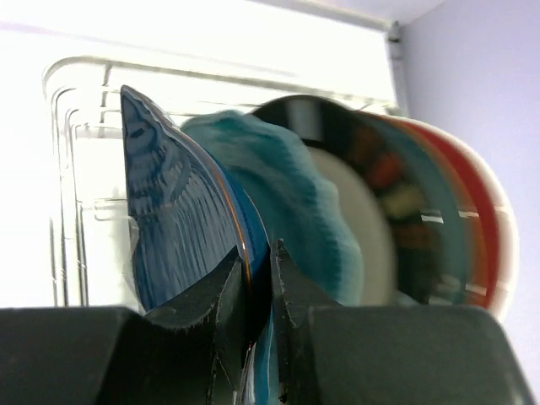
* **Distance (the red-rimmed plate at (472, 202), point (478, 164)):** 4 centimetres
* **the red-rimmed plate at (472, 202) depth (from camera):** 21 centimetres
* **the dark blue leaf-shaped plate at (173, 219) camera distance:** 17 centimetres
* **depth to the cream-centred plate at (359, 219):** 20 centimetres
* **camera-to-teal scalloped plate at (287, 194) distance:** 17 centimetres
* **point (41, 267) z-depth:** 27 centimetres
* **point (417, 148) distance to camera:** 20 centimetres
